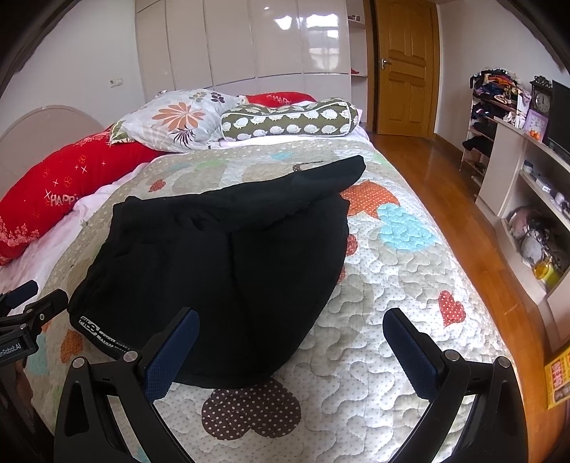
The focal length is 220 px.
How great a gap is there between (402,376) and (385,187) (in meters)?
0.276

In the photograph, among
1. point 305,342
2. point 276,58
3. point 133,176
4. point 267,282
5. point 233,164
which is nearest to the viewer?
point 305,342

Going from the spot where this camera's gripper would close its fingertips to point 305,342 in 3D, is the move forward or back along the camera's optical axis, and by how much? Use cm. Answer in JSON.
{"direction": "forward", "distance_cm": 4.4}

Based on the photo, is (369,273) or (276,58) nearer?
(369,273)

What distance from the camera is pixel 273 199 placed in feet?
0.899

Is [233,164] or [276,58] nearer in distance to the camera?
[233,164]

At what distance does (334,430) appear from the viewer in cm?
11.4

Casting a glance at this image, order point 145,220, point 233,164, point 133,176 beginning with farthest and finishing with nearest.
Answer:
1. point 133,176
2. point 233,164
3. point 145,220

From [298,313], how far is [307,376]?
2.19 inches

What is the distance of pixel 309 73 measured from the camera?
1509 mm

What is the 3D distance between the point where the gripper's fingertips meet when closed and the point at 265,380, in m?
0.076

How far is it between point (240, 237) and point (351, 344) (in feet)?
0.537

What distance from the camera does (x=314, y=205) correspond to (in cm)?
26.8

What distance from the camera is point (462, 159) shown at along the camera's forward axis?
1.474 m

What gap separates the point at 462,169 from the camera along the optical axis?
158.9cm

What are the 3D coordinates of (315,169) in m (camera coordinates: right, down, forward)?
(0.040, -0.122, 0.336)

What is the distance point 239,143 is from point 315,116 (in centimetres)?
23.3

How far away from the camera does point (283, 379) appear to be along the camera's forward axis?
0.490ft

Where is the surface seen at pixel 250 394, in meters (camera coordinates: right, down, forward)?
(-0.031, 0.117, 0.141)

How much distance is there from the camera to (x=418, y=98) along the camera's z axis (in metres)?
1.915

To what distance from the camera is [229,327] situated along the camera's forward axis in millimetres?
170

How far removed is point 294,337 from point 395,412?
0.350 feet

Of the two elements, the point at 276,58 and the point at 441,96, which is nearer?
the point at 276,58

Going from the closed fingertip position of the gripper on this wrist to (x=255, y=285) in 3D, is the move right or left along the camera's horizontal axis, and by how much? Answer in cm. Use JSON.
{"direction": "left", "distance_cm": 3.4}

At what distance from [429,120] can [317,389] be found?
3.176m

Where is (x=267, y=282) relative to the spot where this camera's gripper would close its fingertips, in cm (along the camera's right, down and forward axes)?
(-2.2, -0.2, 7.3)

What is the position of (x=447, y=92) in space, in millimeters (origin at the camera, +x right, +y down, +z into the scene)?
(1926, -1884, 1661)
